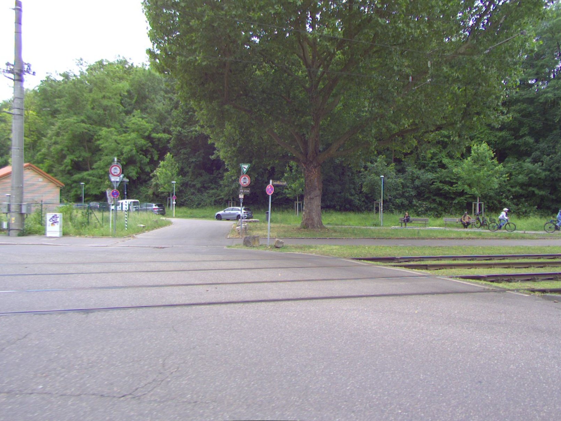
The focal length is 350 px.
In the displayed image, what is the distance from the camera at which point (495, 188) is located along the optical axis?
3665 centimetres

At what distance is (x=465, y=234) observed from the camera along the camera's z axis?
19607 millimetres

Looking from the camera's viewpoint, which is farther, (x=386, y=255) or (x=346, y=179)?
(x=346, y=179)

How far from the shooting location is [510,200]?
36.0 metres

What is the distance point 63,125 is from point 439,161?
59158 millimetres

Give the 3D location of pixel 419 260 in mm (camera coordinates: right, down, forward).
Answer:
(4226, 1470, 10714)

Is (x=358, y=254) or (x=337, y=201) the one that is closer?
(x=358, y=254)

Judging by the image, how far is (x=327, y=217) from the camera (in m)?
32.5

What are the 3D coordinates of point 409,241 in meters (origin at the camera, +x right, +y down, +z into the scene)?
(6.13, 1.41, 16.76)

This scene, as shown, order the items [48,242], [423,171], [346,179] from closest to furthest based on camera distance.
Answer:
[48,242], [423,171], [346,179]

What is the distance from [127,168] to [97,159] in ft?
14.8

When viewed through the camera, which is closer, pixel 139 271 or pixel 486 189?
pixel 139 271

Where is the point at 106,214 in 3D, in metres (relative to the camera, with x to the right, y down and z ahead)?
(-11.65, 0.27, 22.66)

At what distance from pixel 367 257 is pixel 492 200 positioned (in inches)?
1288

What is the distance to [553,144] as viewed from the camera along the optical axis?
33.0m

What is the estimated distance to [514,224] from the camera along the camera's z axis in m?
25.1

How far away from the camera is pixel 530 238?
60.6 feet

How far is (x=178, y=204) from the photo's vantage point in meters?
46.5

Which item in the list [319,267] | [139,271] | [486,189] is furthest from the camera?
[486,189]

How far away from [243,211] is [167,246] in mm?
22588

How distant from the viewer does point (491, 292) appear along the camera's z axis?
21.7 feet

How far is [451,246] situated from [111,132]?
4626 cm

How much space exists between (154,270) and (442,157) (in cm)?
3850
